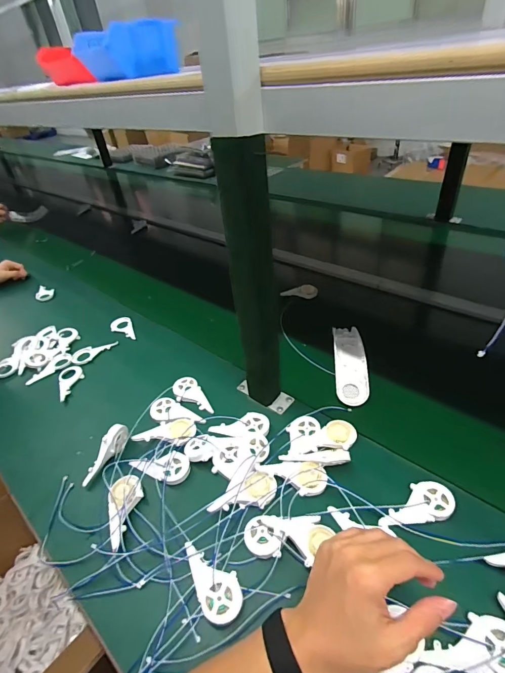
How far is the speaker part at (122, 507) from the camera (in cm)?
46.0
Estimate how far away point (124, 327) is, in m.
0.795
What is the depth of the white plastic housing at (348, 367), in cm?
62.8
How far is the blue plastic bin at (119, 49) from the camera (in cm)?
57.0
